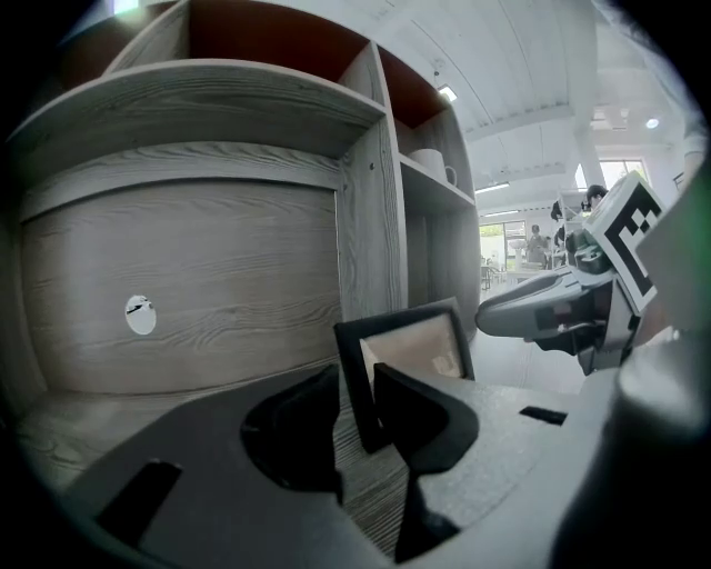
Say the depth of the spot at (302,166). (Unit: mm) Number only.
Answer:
213
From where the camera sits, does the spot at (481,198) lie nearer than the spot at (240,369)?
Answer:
Nope.
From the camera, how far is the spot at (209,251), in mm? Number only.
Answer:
171
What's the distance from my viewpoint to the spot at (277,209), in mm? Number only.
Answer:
214
